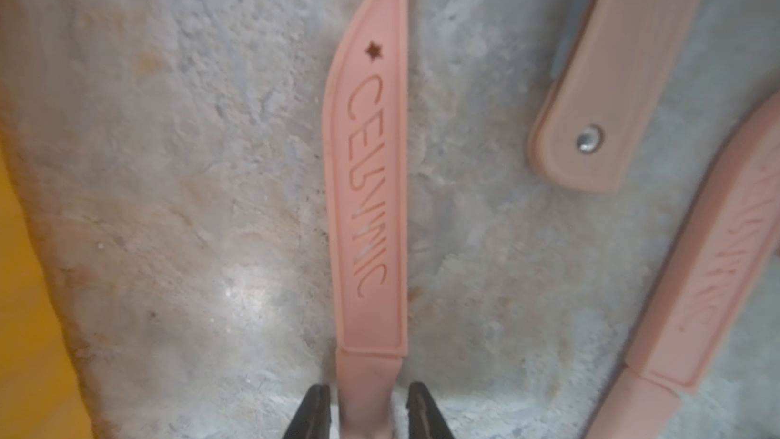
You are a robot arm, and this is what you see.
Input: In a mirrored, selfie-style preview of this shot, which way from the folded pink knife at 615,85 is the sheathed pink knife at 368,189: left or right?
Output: right
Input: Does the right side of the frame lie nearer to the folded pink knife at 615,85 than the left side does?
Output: yes
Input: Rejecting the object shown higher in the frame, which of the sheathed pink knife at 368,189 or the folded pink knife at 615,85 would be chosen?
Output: the sheathed pink knife
